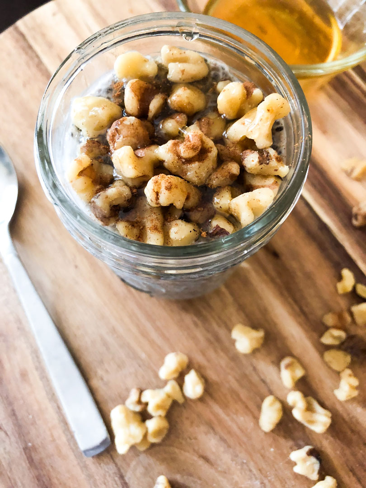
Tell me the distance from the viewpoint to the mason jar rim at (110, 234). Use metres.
Its depth is about 0.176 metres.
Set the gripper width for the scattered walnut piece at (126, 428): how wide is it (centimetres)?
I'd estimate 1.2 centimetres.
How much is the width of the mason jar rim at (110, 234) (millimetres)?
Looks like 85 millimetres.
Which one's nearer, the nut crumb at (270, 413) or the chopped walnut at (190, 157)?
The chopped walnut is closer to the camera.
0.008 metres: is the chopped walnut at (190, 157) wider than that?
yep
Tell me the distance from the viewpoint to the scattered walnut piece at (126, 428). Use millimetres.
It's about 221 millimetres away.
